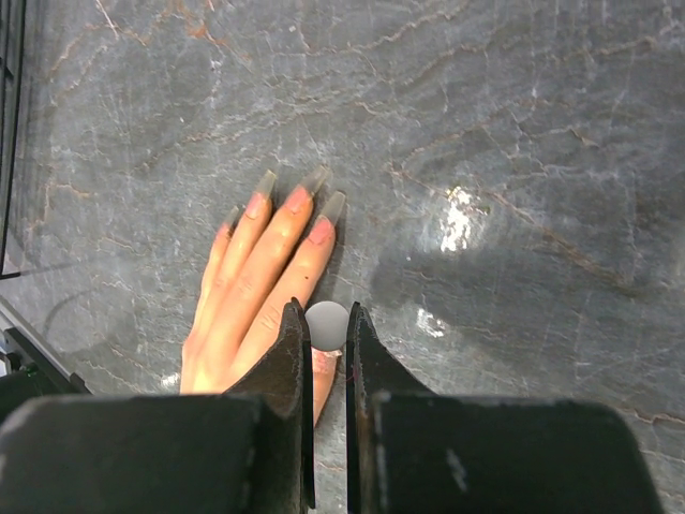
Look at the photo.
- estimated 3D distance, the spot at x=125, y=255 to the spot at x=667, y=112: 30 cm
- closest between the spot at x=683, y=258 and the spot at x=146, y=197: the spot at x=683, y=258
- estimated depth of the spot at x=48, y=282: 39 cm
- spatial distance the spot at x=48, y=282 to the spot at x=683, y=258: 46 cm
